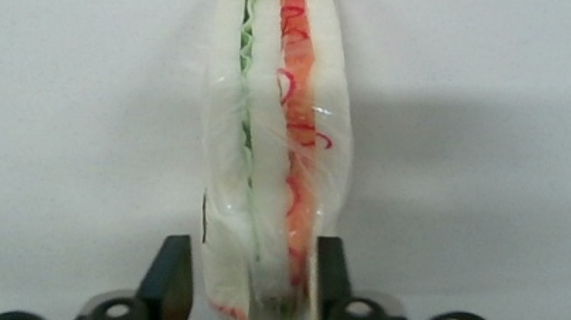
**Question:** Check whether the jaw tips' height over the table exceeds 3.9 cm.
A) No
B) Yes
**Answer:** B

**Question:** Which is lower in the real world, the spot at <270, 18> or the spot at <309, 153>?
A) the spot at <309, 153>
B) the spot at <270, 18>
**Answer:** B

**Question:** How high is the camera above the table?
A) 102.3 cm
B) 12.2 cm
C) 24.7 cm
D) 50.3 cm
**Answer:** C

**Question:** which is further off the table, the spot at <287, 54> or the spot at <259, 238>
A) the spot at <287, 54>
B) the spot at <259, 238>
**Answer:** B

